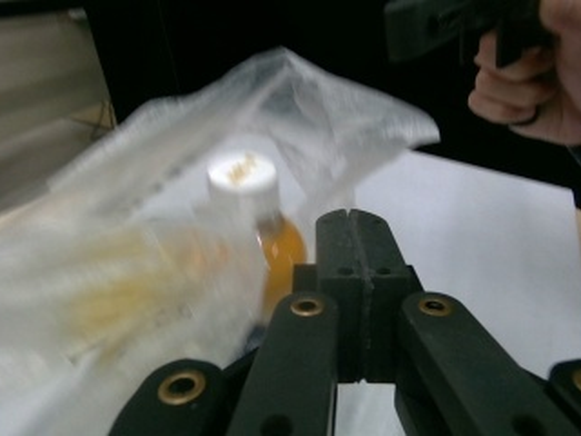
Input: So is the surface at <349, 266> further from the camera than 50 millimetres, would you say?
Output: yes
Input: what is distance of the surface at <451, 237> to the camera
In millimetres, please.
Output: about 404 millimetres
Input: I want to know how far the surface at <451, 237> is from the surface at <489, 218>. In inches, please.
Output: about 2.6 inches
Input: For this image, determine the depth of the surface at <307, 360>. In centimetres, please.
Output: about 5.9 centimetres
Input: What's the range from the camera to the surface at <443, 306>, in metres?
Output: about 0.071 metres
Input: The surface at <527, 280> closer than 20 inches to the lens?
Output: yes
